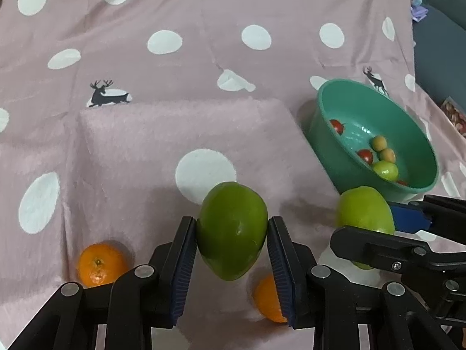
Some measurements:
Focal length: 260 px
Question: After a horizontal flip of the image, would the green fruit seen at x=231, y=230 sit on the left side of the orange seen at x=100, y=264?
[a] yes
[b] no
Answer: a

Question: Which would survive longer if the image were gradually cropped from the left: the green fruit seen at x=231, y=230 or the orange seen at x=100, y=264?
[a] the green fruit
[b] the orange
Answer: a

Question: Which way, left or right, should the robot turn its wrist to bring the teal bowl seen at x=365, y=112 to the middle of the picture?
[a] left
[b] right
Answer: b

